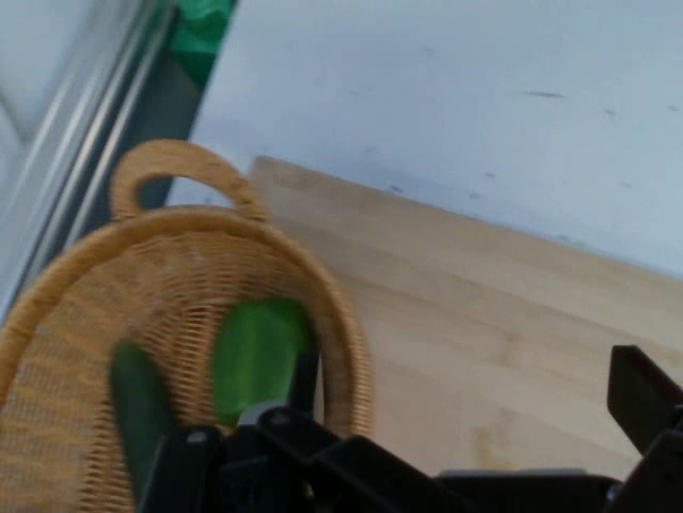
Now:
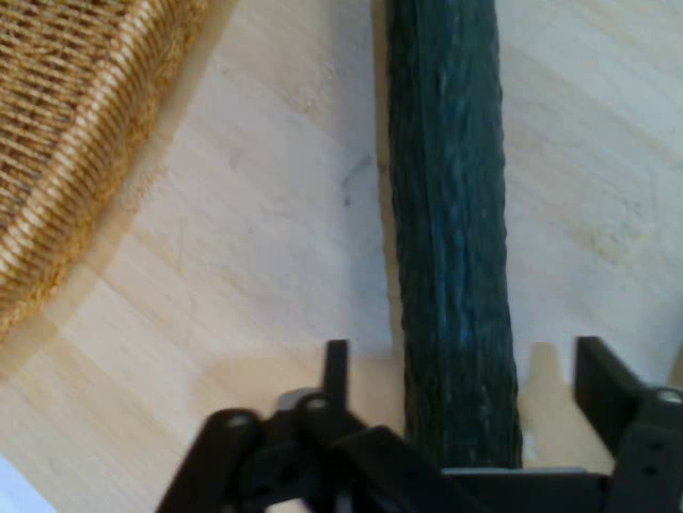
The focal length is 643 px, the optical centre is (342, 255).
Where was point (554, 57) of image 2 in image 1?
[563, 420]
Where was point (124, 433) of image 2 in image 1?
out of view
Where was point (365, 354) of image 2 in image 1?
out of view
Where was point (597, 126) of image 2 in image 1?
[605, 461]
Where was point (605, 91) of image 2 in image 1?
[602, 435]
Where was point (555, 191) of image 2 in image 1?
out of view
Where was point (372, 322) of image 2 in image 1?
out of view
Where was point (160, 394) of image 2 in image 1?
out of view
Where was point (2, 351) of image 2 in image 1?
out of view
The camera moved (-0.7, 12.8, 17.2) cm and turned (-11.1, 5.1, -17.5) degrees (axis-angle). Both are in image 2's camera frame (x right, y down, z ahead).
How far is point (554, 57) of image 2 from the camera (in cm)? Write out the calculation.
Same point in image 1: (563, 420)
Lens distortion: small
Without the rotation = (563, 420) rotated by (11.1, -5.1, 17.5) degrees = (457, 338)
Disparity in y = 338 - 57 = 281 px
Pixels from centre = 338 - 255 = 83 px
Depth = (focal length · move down - pixels from centre · move ahead) / disparity = (643 · 12.8 - 83 · 17.2) / 281 = (8230.4 - 1427.6) / 281 = 6802.8 / 281 = 24.2 cm
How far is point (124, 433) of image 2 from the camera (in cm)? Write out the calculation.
Same point in image 1: out of view, so can't triangulate
Depth by eye ≈ 22.6 cm
